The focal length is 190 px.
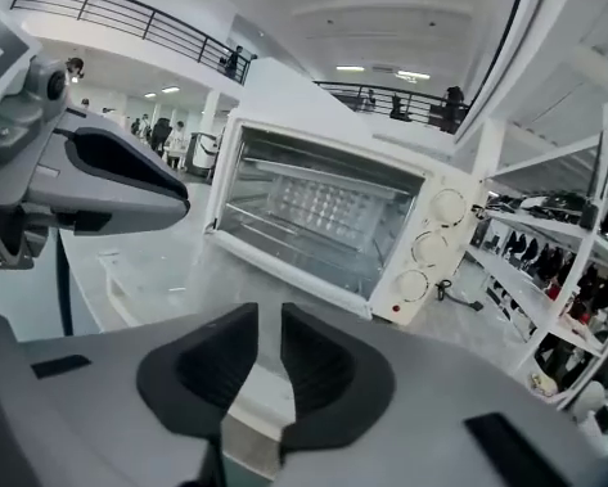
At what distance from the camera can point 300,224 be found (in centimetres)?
57.7

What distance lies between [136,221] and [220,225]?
286 millimetres

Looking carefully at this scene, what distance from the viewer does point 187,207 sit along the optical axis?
0.394 feet

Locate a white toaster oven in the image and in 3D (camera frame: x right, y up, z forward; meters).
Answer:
(338, 217), at (0.099, 0.071, 0.548)

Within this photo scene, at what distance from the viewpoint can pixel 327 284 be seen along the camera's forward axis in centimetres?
35.5

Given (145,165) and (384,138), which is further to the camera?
(384,138)

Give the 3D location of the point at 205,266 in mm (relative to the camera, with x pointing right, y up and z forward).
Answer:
(-166, -44, 307)

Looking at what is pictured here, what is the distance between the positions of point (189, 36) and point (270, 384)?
19.188 ft

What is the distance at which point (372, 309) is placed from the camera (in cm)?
33.1

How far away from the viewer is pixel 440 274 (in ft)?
0.914

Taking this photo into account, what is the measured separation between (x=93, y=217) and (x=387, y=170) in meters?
0.341

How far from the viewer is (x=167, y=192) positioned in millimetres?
109

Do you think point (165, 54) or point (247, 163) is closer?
point (247, 163)

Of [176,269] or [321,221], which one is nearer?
[176,269]

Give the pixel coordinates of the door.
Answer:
(286, 275)

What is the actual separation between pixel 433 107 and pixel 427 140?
38.25 inches

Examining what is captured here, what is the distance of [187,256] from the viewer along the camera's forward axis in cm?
30.7

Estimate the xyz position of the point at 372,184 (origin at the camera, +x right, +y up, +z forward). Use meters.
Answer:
(0.113, 0.092, 0.303)

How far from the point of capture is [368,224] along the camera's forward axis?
1.723ft
